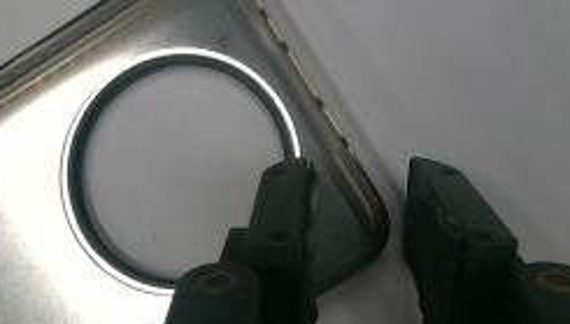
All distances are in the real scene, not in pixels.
the spot at (382, 175) distance from the spot at (212, 168) ... 4.0 centimeters
3D distance between the spot at (124, 148) and the spot at (80, 231) ... 2.2 centimeters
the spot at (180, 10) depth value ... 12.5 centimeters
the spot at (212, 168) range from camera ... 12.0 centimeters
